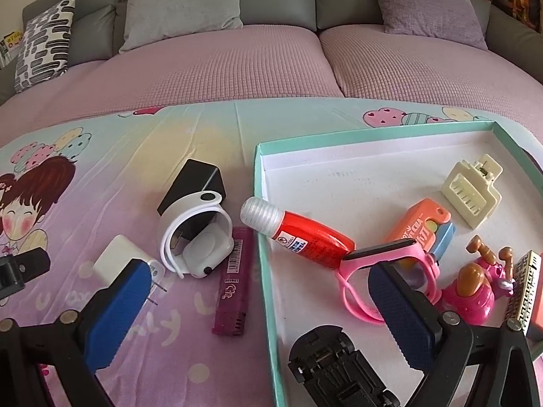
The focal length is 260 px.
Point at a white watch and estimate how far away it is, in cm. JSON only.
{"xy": [197, 237], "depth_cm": 18.9}
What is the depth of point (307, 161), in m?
0.23
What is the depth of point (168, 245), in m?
0.16
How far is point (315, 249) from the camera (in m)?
0.15
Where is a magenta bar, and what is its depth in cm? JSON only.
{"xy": [234, 288], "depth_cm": 16.0}
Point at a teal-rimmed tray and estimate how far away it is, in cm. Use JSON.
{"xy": [324, 189], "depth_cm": 21.4}
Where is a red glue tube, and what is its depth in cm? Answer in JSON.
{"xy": [304, 235], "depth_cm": 14.9}
